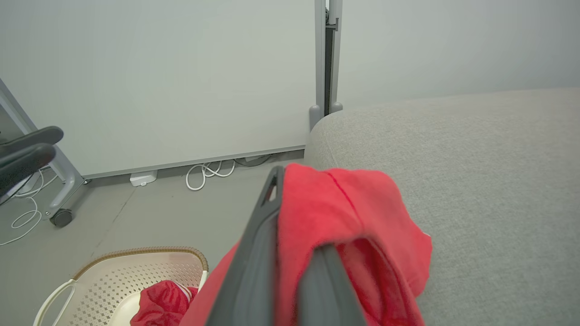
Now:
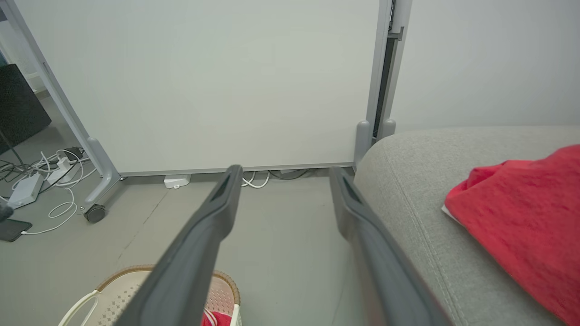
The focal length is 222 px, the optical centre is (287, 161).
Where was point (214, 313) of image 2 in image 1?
[189, 288]
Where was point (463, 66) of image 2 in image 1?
[393, 51]
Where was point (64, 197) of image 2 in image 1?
[26, 206]
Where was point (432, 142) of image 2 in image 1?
[357, 116]
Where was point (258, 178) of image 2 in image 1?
[224, 167]
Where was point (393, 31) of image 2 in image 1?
[330, 22]
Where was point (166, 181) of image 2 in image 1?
[132, 179]
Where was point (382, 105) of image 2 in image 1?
[329, 90]
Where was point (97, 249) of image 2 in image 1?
[68, 251]
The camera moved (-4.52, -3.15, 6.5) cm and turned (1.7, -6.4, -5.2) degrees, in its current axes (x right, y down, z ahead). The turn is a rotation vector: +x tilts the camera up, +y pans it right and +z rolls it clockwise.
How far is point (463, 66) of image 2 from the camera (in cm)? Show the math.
In image 1: (393, 51)
Lens distortion: too large to triangulate
Depth ~ 59.4 cm
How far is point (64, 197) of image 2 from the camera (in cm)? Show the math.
In image 1: (26, 206)
Lens distortion: too large to triangulate
Depth ~ 89.5 cm
